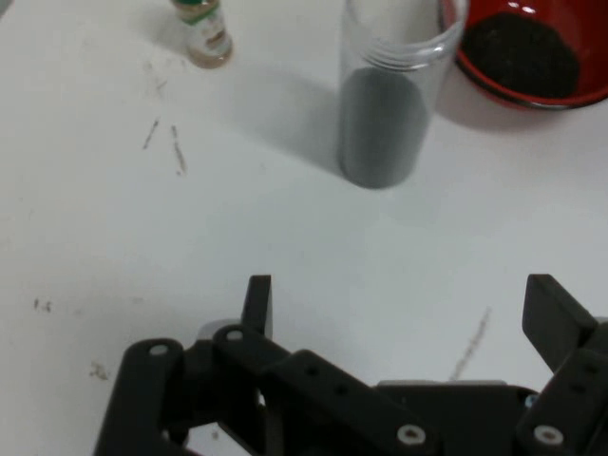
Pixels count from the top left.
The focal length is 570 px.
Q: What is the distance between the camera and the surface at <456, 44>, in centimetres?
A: Maybe 30.0 centimetres.
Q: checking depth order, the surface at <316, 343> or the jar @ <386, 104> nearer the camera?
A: That's the jar @ <386, 104>.
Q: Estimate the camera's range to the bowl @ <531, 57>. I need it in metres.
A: Its depth is about 0.459 metres.
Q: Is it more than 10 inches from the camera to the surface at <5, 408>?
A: Yes.
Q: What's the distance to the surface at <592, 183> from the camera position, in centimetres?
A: 44.9 centimetres.
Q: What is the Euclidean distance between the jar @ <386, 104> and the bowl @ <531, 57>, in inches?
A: Just about 7.6 inches.
